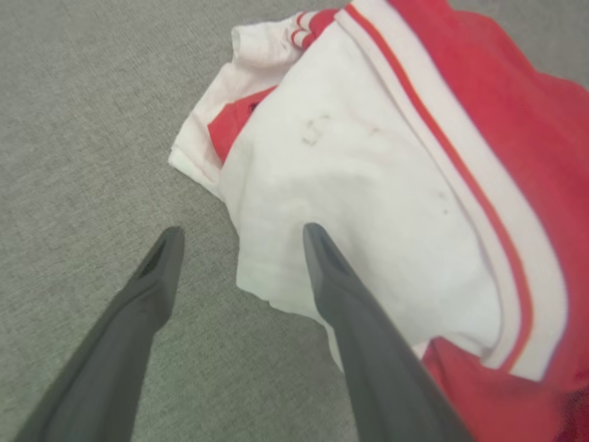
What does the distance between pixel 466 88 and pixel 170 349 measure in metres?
0.154

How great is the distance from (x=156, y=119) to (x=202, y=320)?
104 mm

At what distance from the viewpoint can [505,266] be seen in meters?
0.098

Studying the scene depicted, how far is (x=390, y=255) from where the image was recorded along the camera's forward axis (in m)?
0.100

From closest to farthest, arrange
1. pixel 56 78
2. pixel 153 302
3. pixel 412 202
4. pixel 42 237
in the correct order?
pixel 153 302, pixel 412 202, pixel 42 237, pixel 56 78

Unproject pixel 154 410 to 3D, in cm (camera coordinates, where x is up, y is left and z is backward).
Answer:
(-7.8, 5.7, -11.6)

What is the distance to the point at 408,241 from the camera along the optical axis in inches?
3.90

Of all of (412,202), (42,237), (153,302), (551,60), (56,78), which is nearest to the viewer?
(153,302)

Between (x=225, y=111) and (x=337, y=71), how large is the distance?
0.049 meters

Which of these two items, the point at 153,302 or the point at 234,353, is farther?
the point at 234,353

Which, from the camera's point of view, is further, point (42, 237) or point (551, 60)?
point (551, 60)

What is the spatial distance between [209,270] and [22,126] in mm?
124

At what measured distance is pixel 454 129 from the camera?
0.359ft

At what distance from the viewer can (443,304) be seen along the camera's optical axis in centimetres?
9.6

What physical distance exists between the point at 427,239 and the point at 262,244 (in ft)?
0.192

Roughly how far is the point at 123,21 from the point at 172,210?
12.6cm

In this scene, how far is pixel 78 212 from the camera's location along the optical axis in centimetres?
12.8

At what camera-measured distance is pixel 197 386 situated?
4.81 inches

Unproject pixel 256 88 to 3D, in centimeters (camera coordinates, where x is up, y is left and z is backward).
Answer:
(6.9, 2.0, -15.2)

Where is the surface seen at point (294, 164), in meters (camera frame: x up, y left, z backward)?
(0.021, 0.000, -0.111)

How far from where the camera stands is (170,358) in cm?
12.2

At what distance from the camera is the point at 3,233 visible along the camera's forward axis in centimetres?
12.0

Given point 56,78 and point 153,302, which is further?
point 56,78
